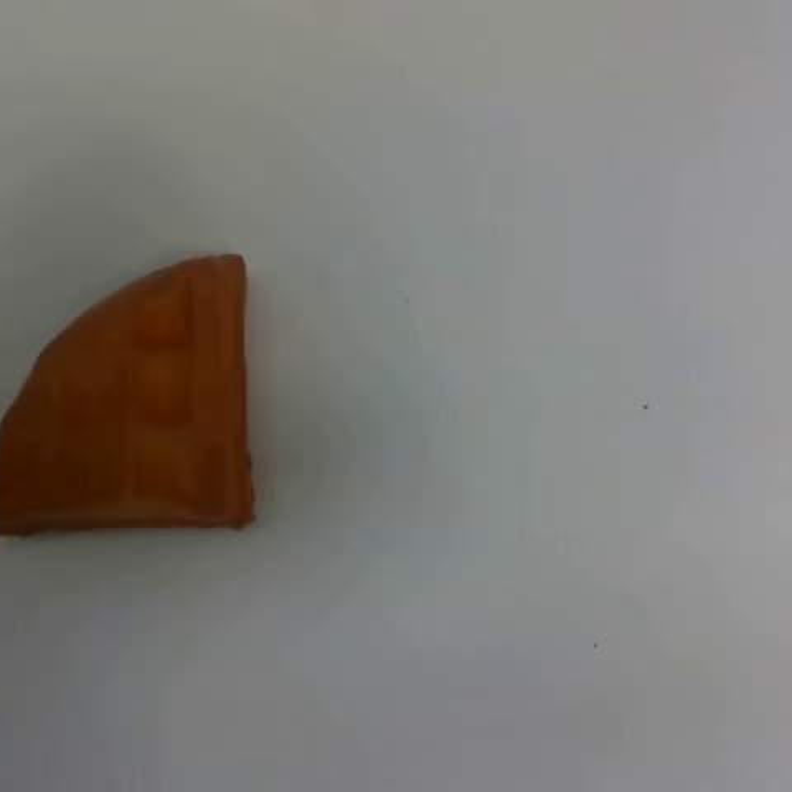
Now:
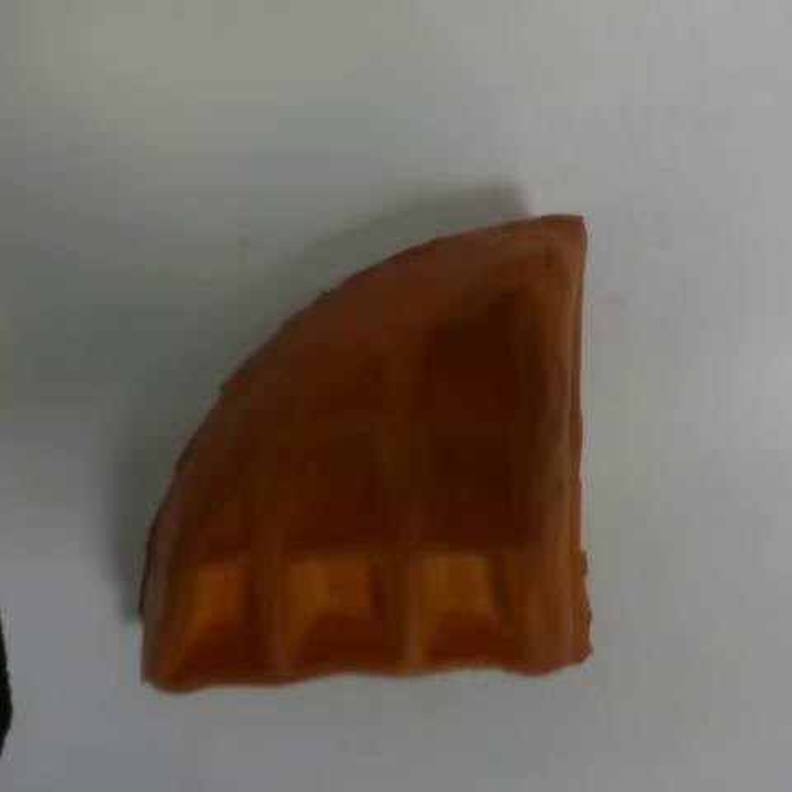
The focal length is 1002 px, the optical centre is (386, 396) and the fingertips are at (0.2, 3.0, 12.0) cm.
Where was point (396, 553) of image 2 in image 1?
[122, 433]
